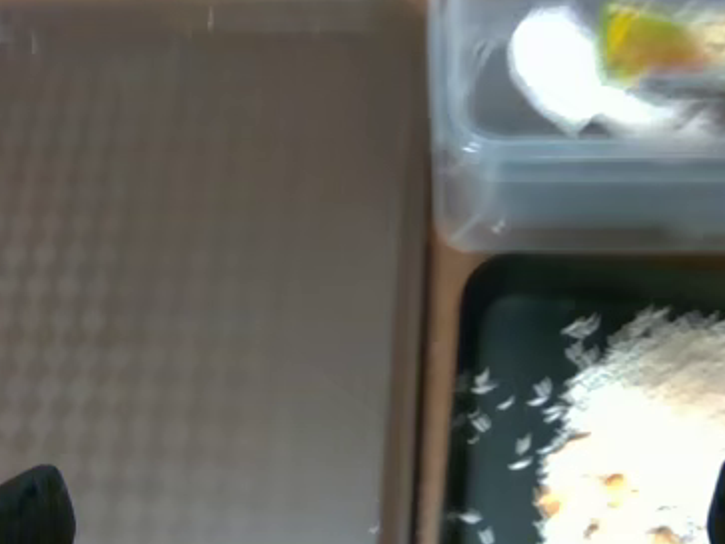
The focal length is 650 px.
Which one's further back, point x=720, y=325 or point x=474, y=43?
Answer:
Point x=474, y=43.
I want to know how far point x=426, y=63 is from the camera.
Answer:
About 13.5 inches.
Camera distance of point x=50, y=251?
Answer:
About 13.8 inches.
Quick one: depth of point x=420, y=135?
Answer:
About 13.1 inches.
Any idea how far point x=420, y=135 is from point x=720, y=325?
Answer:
About 6.6 inches.
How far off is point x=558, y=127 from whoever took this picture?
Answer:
About 12.4 inches.
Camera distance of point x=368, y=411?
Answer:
About 11.9 inches.
